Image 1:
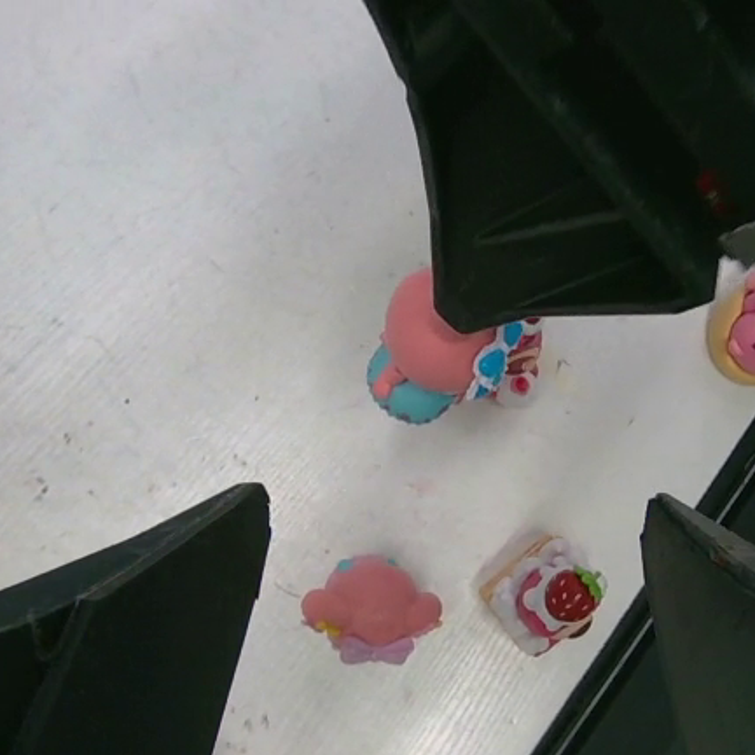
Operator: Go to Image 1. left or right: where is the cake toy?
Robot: right
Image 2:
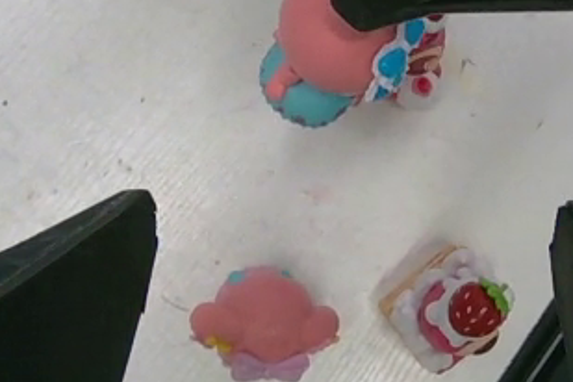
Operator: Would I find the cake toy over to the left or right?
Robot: right
